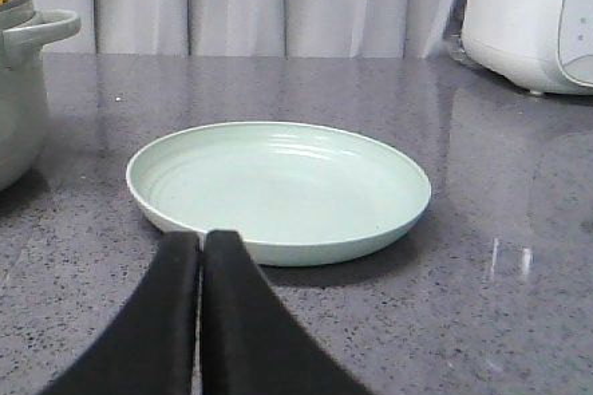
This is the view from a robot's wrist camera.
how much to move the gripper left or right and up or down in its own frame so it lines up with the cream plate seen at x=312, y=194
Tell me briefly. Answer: Move 7.8 centimetres right and 14.4 centimetres down.
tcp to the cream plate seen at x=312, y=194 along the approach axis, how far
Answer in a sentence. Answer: The forward offset of the cream plate seen at x=312, y=194 from the gripper's fingertips along the gripper's pointing direction is 30.6 centimetres.
